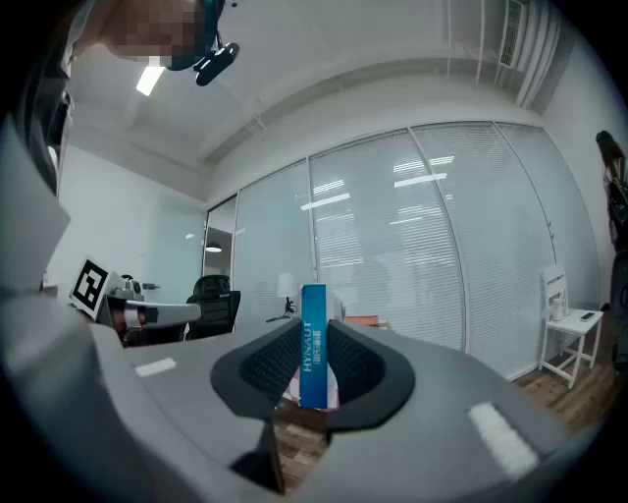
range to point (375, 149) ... 118.9 cm
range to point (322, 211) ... 129.2 cm
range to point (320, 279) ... 118.3 cm
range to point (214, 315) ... 87.1 cm
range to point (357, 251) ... 110.1 cm
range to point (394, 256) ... 98.1 cm
